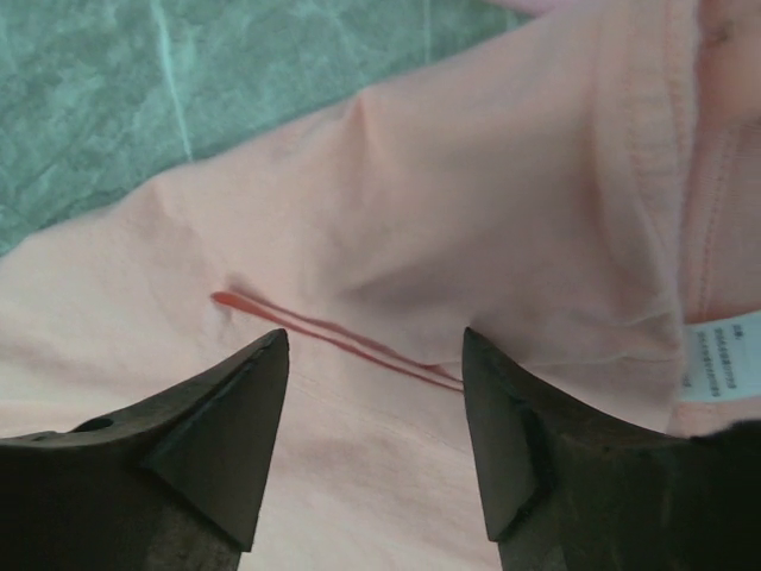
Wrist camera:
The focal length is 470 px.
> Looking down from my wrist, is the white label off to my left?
no
